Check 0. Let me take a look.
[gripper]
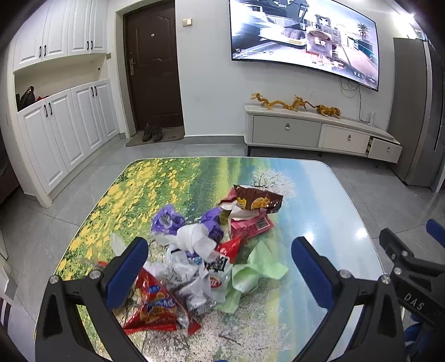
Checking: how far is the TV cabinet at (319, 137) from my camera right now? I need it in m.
Approx. 1.23 metres
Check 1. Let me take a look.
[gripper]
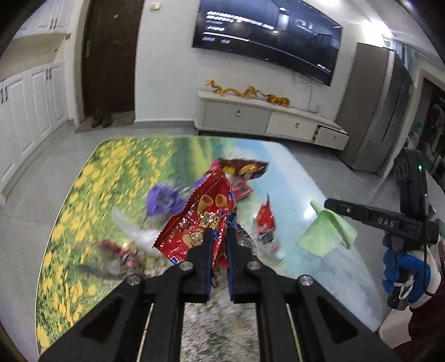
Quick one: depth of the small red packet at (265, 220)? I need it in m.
Approx. 0.25 metres
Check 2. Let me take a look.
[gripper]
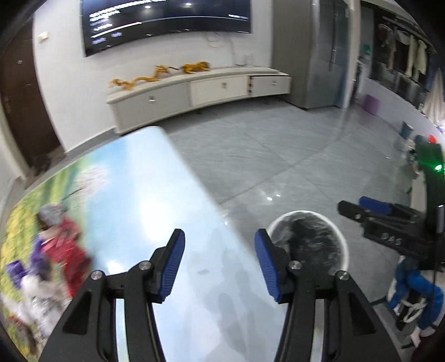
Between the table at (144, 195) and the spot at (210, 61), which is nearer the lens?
The table at (144, 195)
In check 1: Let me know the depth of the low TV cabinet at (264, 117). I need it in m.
Approx. 1.40 metres
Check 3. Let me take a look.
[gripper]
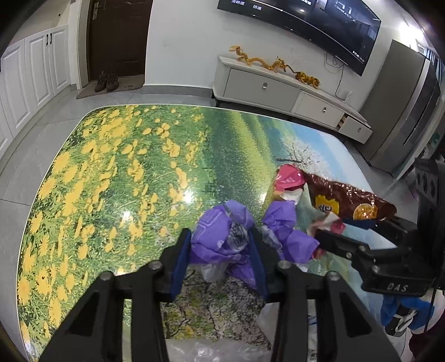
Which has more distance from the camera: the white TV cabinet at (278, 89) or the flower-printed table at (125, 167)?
The white TV cabinet
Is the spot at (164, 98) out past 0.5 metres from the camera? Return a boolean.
True
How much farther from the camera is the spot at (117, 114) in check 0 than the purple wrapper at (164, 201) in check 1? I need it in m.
1.70 metres
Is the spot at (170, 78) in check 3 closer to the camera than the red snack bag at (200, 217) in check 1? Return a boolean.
False
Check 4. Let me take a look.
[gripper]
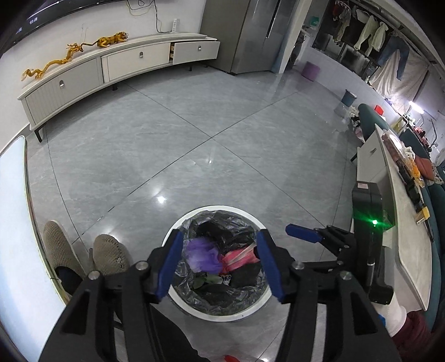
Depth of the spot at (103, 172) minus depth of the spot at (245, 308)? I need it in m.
Approx. 0.37 metres
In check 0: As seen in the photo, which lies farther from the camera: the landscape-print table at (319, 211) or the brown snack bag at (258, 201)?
The landscape-print table
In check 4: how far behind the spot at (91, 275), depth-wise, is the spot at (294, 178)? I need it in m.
Approx. 0.79 metres
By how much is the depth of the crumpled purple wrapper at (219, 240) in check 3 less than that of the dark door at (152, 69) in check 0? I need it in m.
1.63 metres
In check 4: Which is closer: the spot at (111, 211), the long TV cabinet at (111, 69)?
The spot at (111, 211)
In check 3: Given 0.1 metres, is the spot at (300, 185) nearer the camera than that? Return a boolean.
False
